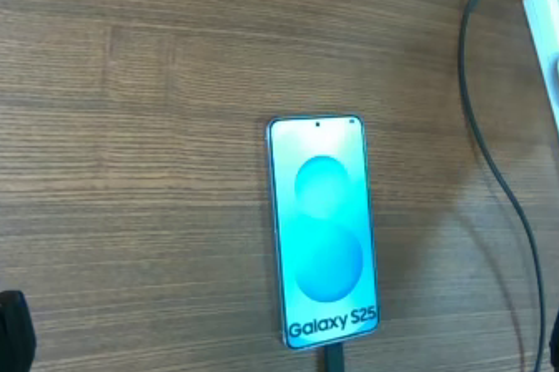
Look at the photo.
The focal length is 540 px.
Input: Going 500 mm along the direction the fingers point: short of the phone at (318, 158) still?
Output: no
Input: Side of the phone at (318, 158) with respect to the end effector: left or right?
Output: right
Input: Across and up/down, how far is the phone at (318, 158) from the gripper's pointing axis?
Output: 12 mm to the right and 102 mm down
